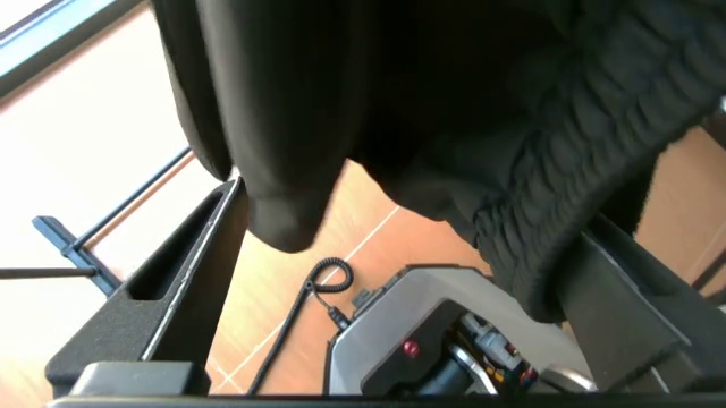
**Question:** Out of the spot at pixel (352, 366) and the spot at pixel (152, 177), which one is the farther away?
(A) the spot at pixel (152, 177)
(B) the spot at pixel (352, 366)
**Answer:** (A)

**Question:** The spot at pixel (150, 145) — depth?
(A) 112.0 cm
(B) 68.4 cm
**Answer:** (A)

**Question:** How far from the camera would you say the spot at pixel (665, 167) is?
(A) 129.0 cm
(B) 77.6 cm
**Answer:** (A)

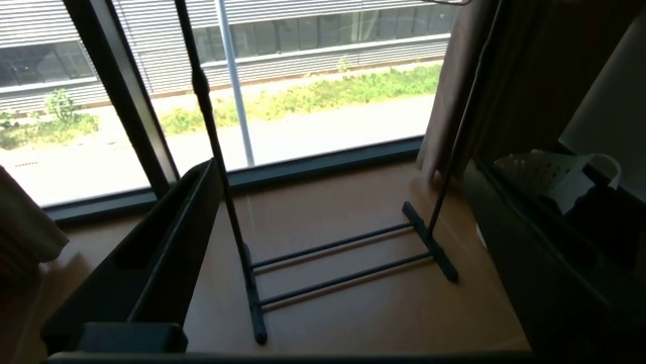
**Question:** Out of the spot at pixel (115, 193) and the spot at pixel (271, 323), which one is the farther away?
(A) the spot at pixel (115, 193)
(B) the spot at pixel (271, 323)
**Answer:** (A)

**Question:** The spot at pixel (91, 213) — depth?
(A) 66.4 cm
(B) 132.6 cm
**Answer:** (B)

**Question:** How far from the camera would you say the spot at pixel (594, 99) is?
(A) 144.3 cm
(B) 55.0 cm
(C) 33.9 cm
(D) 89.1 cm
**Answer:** (A)

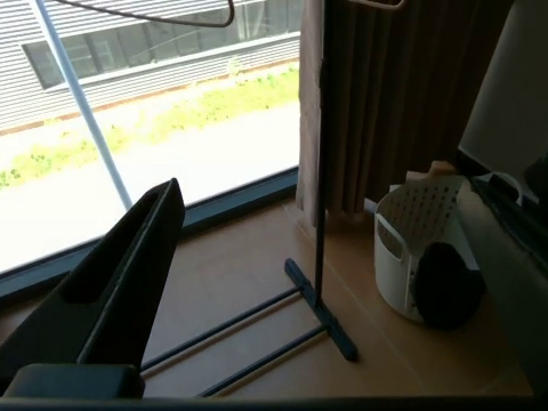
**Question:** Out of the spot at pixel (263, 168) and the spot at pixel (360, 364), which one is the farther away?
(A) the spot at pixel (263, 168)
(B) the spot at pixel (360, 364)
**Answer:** (A)

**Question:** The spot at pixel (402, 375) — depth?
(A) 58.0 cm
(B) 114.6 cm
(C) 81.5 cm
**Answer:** (B)

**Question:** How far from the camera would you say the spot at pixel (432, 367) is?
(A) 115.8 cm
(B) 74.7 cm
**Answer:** (A)

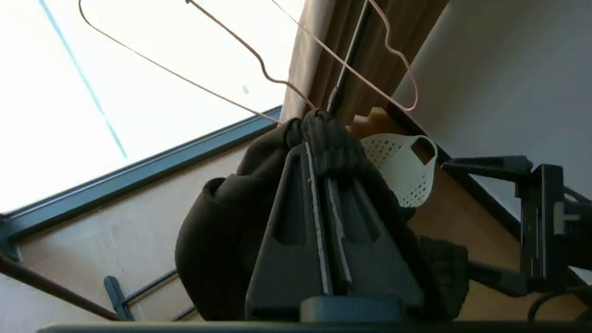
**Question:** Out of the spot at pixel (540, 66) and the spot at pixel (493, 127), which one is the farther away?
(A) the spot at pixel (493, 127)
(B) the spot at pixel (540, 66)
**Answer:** (A)

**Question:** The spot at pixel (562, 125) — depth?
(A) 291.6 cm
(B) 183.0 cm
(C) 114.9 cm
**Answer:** (C)

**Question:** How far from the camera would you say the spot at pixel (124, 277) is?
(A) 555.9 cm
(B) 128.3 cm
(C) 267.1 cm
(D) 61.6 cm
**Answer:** (B)

